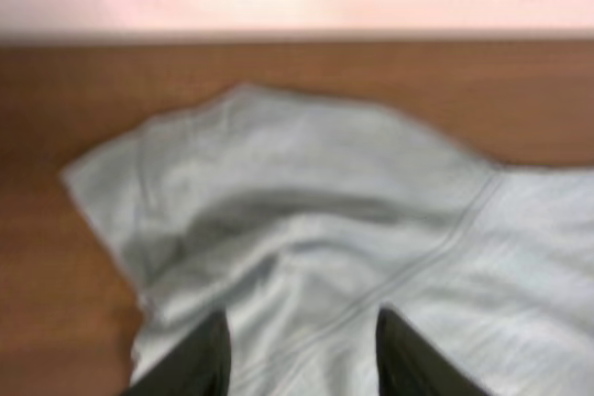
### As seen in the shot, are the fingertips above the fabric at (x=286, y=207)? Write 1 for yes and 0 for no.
0

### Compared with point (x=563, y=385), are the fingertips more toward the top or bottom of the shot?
top

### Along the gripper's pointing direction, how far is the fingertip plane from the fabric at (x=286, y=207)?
10.4 cm

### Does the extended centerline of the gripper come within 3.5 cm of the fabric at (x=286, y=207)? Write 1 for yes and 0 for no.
1

